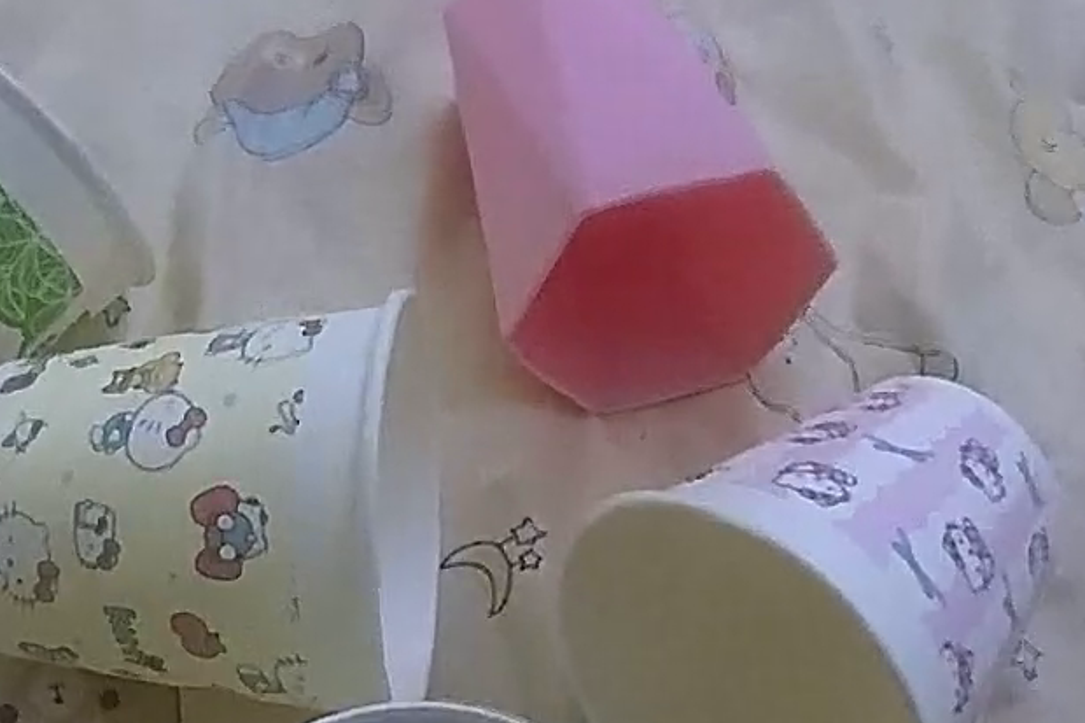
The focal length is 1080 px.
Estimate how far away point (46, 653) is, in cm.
17.5
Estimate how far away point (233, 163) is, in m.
0.250
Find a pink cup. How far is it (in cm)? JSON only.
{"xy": [655, 256], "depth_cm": 18.6}
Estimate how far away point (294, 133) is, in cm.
25.3
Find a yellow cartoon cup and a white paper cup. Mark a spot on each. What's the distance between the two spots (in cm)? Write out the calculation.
Yellow cartoon cup: at (189, 510), depth ≈ 15.0 cm
White paper cup: at (811, 611), depth ≈ 13.3 cm
Offset in the image plane ≈ 8.4 cm
Depth offset = 15.0 - 13.3 = 1.7 cm
Straight-line distance = √(offset in the image plane² + depth offset²) = √(8.4² + 1.7²) = 8.6 cm
